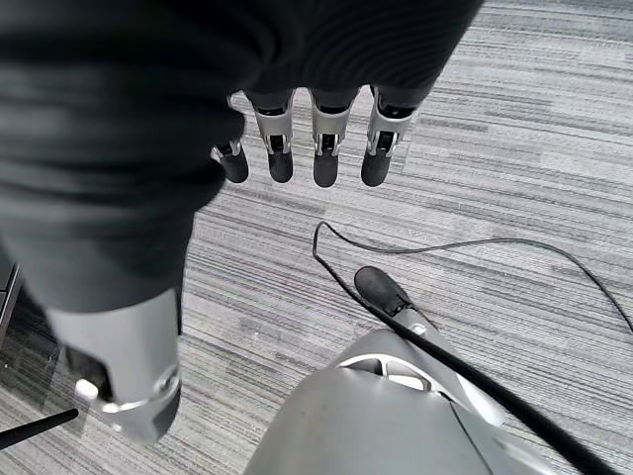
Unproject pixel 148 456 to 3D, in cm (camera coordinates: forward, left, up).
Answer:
(64.9, 31.5, -42.3)

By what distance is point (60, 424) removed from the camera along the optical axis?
695mm

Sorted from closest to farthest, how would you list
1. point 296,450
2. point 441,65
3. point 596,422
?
point 441,65
point 296,450
point 596,422

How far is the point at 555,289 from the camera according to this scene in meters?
0.510

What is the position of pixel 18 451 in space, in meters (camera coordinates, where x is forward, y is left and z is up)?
(0.738, 0.678, -0.478)

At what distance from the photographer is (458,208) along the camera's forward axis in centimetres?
56.0

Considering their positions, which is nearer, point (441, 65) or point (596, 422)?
point (441, 65)

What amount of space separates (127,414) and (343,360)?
0.136 m

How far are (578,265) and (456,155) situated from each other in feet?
0.873

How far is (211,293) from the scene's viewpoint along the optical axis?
2.155ft

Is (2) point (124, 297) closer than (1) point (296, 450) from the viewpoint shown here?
Yes

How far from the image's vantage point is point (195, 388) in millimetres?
640

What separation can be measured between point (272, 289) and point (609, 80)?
0.700 m

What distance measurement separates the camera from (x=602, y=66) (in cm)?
52.9

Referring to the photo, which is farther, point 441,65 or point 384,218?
point 384,218

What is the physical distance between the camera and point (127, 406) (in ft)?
0.247

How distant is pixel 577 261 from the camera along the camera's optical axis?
0.506 m

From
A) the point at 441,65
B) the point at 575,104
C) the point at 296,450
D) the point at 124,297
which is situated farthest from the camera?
the point at 575,104

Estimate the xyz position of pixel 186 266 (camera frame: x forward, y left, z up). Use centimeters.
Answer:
(67.8, 24.8, -3.1)

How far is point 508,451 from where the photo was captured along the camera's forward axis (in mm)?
134

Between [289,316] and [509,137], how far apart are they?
0.515 m

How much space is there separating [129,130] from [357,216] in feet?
1.883

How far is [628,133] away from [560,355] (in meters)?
0.386
